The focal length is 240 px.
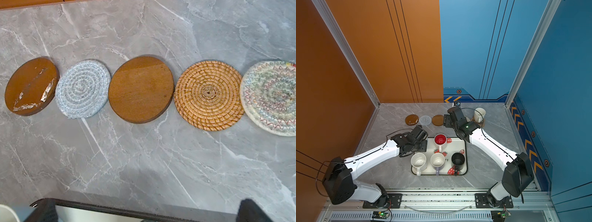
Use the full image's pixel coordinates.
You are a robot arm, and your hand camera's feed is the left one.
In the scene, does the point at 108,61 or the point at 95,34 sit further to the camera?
the point at 95,34

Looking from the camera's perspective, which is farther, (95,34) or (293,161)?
(95,34)

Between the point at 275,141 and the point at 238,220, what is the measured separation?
0.819 ft

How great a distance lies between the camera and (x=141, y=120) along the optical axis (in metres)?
0.363

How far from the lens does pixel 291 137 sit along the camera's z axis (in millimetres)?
311

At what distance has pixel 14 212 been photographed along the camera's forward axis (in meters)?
0.258

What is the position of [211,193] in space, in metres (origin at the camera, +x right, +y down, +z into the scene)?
(0.080, 0.095, 0.315)

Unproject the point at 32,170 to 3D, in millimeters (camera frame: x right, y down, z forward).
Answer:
(-183, 85, 396)

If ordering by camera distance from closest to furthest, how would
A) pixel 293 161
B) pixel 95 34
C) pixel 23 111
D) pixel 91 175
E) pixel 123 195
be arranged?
pixel 293 161
pixel 123 195
pixel 91 175
pixel 23 111
pixel 95 34

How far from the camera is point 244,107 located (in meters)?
0.326

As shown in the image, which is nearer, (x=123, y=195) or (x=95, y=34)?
(x=123, y=195)

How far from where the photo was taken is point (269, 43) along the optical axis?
0.360 m

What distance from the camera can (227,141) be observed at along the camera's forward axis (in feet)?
1.084

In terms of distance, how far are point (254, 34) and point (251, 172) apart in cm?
20.3

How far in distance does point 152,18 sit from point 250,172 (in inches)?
11.70

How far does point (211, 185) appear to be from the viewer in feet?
1.044

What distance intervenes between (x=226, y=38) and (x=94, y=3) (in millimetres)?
293

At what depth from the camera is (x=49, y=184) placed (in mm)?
379

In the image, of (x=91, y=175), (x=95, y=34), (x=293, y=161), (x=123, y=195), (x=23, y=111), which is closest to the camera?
(x=293, y=161)

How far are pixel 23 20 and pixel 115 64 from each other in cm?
28.6

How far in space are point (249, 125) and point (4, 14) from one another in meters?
0.598

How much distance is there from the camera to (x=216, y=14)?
40.3 cm

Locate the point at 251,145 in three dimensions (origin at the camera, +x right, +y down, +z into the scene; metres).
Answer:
(0.138, 0.040, 0.321)
